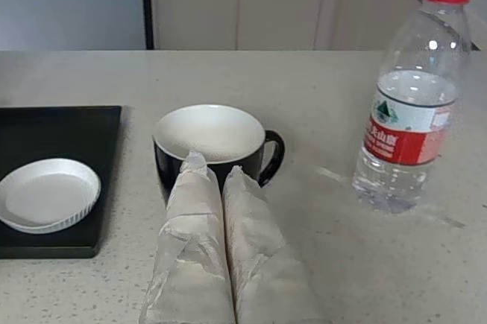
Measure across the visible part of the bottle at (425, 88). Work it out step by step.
Physical span ≈ 5.8 cm
Edge pixels: (379, 76), (457, 97)
Span in pixels = √((457 - 379)² + (97 - 76)²) = 81 px
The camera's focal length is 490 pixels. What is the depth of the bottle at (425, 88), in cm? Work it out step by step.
Depth = focal length × physical span / span in pixels = 490 × 5.8 / 81 = 35.1 cm
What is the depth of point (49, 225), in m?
0.430
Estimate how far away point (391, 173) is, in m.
0.409
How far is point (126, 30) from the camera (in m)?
1.844
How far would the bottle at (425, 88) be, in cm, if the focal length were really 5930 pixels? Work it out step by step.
Depth = focal length × physical span / span in pixels = 5930 × 5.8 / 81 = 424.6 cm
